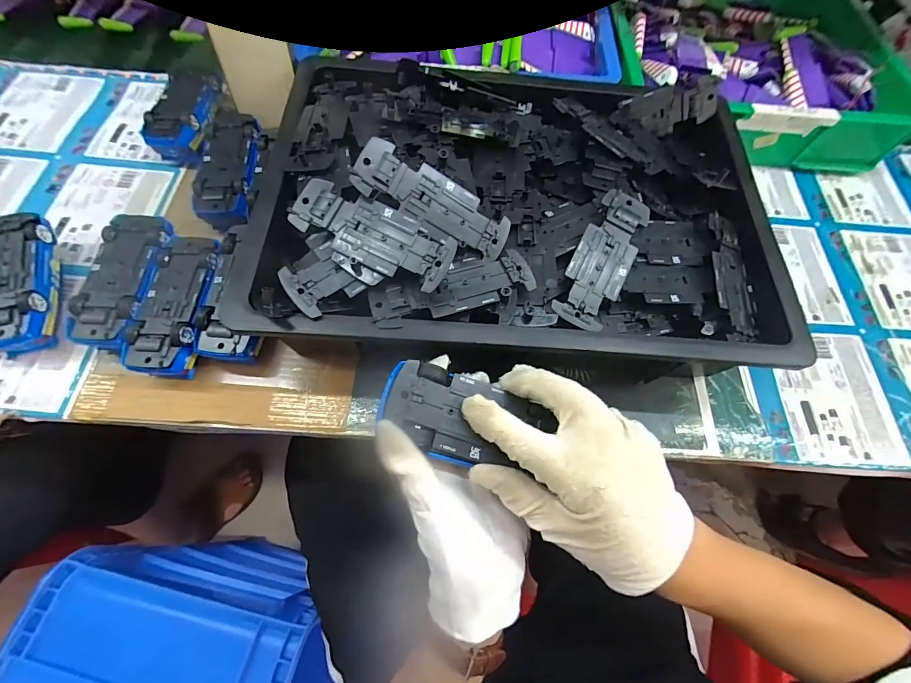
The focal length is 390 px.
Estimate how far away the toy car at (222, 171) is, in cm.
42.2
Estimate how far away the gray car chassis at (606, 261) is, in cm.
32.8
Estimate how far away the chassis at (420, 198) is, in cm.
30.4
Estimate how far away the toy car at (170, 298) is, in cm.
35.6
